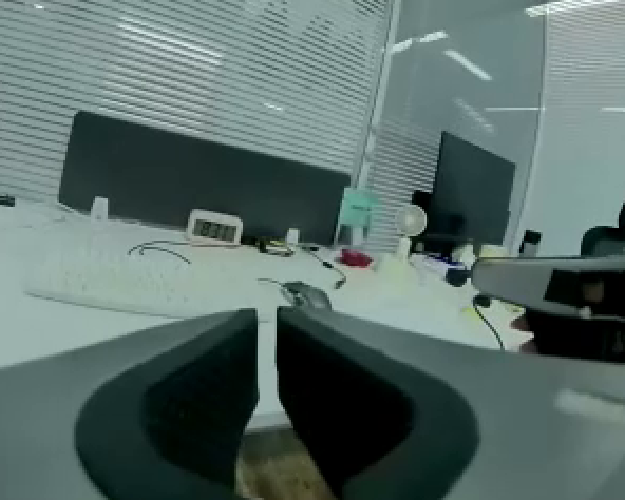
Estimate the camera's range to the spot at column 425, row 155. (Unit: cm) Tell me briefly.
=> The spot at column 425, row 155 sits about 120.5 cm away.
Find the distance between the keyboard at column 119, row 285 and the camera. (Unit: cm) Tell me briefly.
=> It's 43.9 cm away.
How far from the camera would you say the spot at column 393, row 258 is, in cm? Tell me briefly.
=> That's 92.9 cm.
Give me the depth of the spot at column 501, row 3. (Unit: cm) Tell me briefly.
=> That's 123.3 cm.
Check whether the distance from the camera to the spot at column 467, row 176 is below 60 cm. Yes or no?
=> No
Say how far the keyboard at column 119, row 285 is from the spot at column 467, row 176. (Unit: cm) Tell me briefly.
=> It comes to 116.5 cm.
